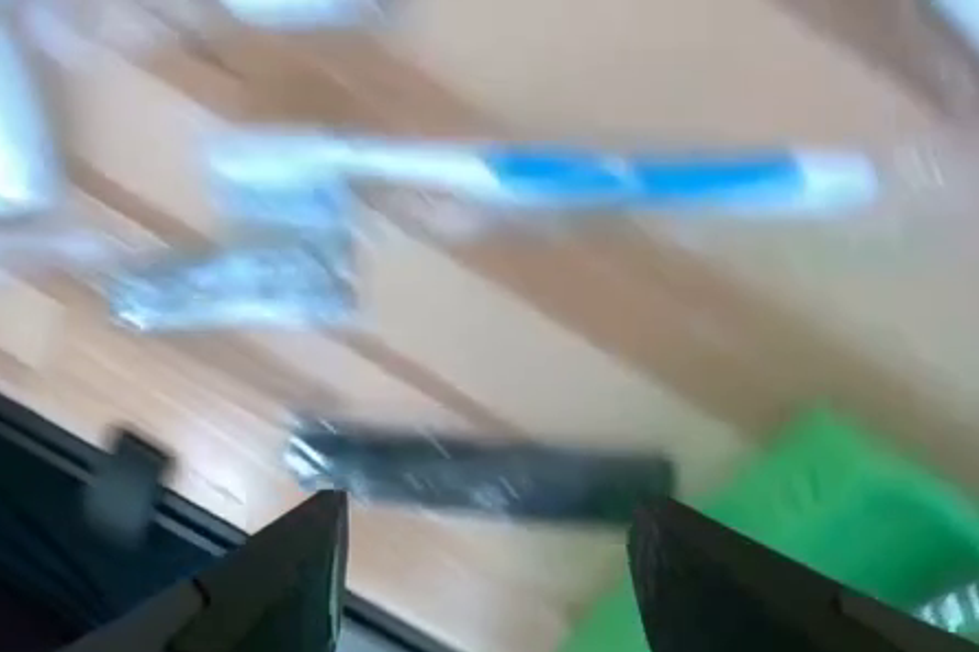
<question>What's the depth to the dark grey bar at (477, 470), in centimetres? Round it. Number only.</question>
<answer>23</answer>
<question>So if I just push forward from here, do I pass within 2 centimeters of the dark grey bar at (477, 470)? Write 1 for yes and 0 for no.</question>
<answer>0</answer>
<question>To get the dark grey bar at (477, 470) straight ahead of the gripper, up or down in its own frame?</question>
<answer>down</answer>
